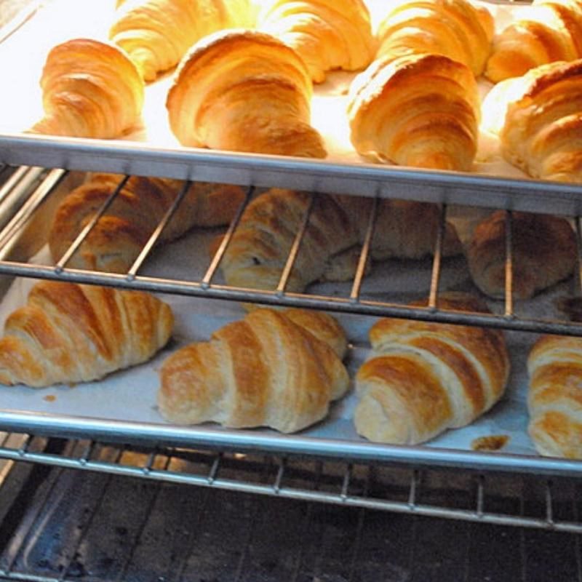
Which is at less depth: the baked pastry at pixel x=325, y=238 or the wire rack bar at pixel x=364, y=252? The wire rack bar, it seems.
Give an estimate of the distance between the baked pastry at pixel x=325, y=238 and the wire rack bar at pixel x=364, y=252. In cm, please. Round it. Around 11 cm, point to point.
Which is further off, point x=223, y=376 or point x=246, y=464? Farther: point x=246, y=464
